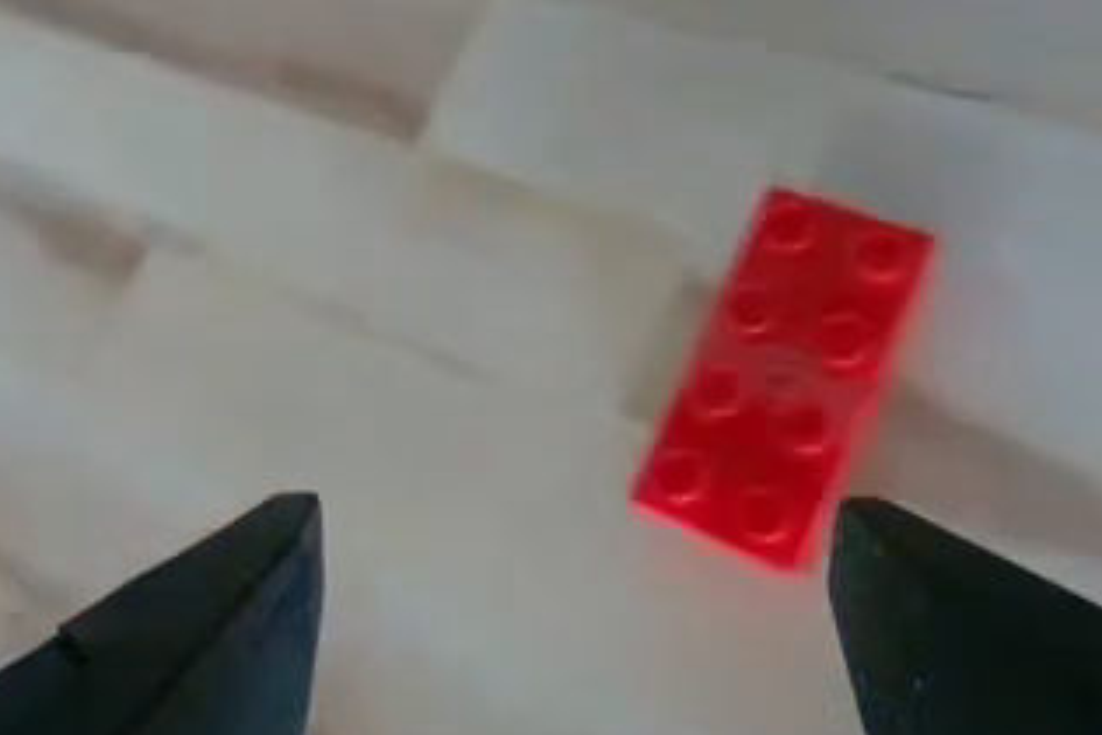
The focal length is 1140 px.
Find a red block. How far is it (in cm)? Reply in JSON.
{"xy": [785, 379], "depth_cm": 19.6}
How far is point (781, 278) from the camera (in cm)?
20.1
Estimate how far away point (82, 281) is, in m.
0.286
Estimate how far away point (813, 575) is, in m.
0.206
